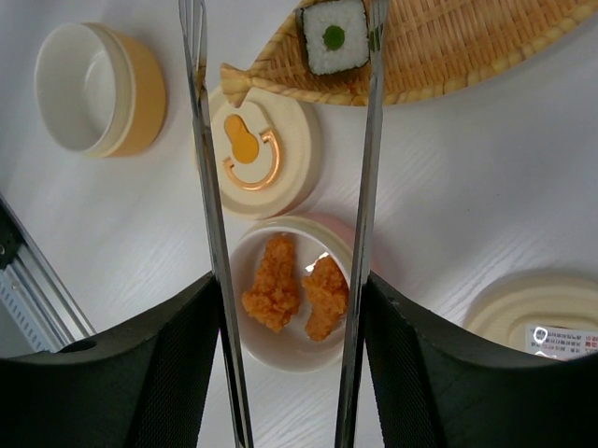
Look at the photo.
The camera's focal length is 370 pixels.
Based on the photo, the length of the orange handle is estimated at 4.0 centimetres.
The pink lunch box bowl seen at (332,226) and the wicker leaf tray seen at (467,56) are 13.6 centimetres apart.
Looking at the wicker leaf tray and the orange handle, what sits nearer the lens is the wicker leaf tray.
